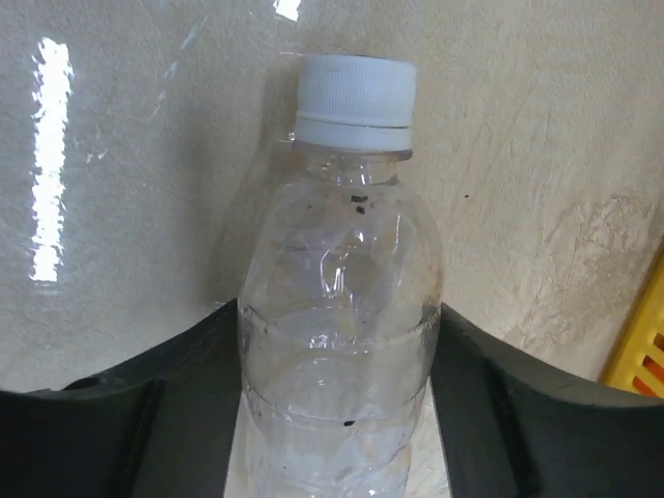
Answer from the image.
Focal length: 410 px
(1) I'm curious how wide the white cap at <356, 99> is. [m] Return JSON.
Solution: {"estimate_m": 0.029}
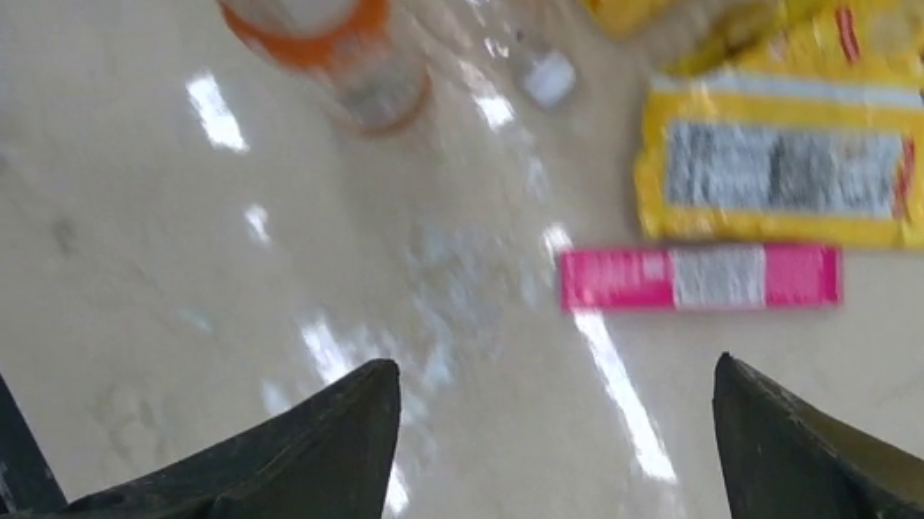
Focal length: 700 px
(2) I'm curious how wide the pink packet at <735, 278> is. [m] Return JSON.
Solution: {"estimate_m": 0.036}
